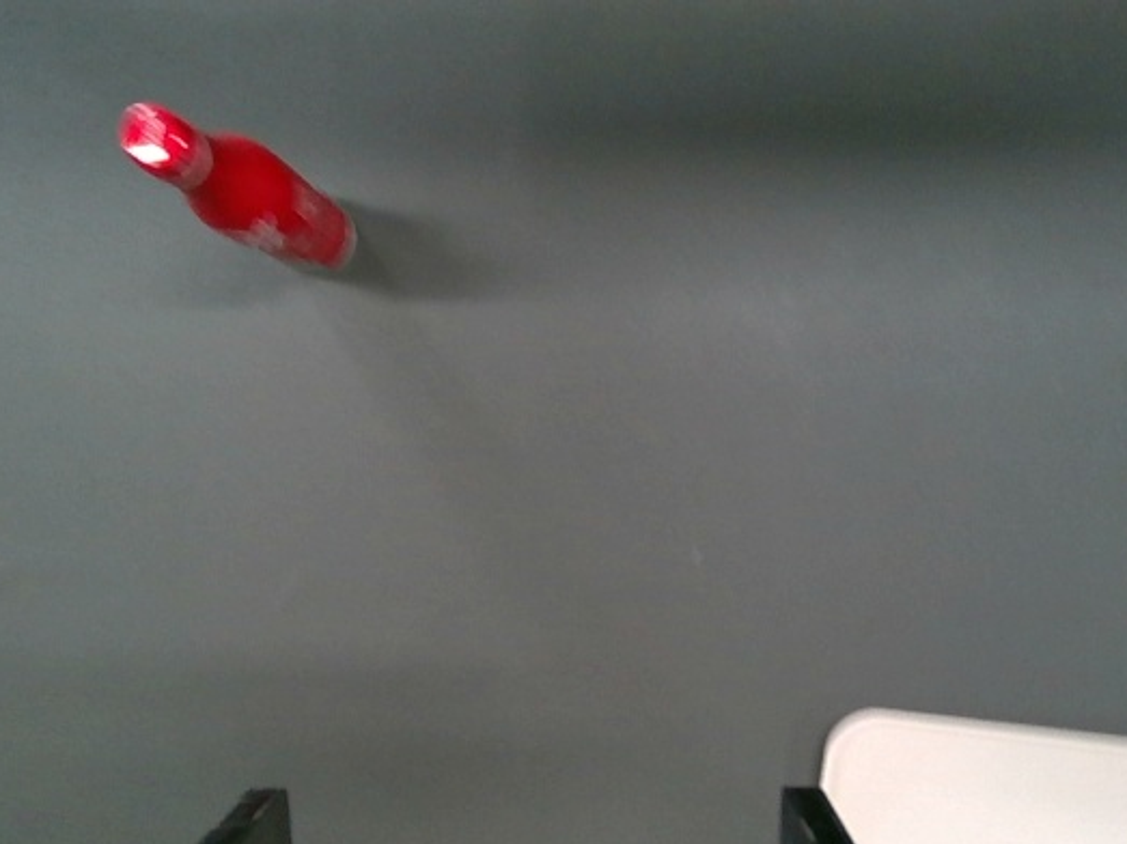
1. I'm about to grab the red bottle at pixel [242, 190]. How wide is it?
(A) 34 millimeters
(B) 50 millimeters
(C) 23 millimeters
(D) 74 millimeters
(B)
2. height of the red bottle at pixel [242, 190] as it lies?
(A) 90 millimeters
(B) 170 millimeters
(B)
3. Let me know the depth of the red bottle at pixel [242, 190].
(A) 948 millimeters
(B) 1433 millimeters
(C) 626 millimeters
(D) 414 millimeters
(D)
